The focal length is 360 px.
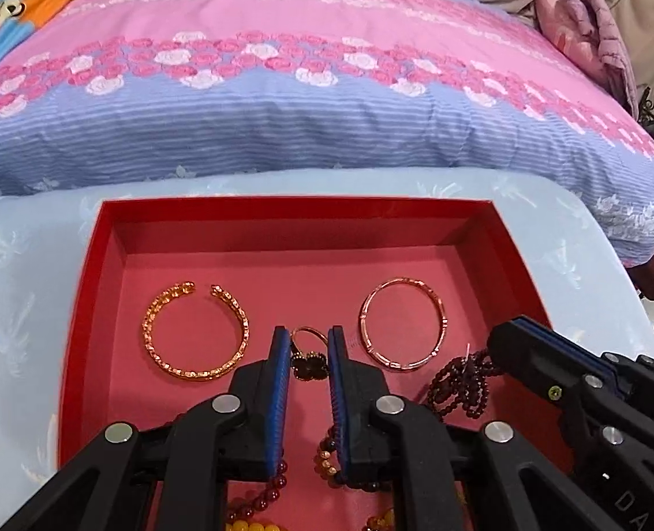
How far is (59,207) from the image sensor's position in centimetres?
21.2

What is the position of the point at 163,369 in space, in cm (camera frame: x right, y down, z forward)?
(-8.5, 5.6, 16.7)

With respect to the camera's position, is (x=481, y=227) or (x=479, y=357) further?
(x=481, y=227)

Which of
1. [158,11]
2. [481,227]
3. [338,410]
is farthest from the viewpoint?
[158,11]

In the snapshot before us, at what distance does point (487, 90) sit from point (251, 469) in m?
0.450

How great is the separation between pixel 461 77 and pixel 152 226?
1.267 ft

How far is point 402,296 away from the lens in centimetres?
22.2

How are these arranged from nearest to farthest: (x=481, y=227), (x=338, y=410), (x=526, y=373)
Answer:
(x=338, y=410) < (x=526, y=373) < (x=481, y=227)

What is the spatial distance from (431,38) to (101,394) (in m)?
0.574

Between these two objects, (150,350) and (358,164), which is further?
(358,164)

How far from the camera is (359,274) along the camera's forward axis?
0.225 m

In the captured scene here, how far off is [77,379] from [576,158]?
0.537 meters

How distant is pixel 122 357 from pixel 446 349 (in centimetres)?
18.9

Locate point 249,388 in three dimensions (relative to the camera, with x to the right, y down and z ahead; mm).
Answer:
(-21, 34, 91)

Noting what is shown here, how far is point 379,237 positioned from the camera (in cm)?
22.8

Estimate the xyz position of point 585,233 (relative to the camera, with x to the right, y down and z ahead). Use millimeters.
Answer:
(274, -29, 302)

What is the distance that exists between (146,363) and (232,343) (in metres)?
0.050

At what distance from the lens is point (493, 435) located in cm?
6.7

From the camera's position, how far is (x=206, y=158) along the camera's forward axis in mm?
281

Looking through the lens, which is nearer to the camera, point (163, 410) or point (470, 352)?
point (163, 410)

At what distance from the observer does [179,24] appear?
1.079ft

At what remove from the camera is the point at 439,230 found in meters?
0.233

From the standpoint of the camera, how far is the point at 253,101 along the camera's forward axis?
263 millimetres
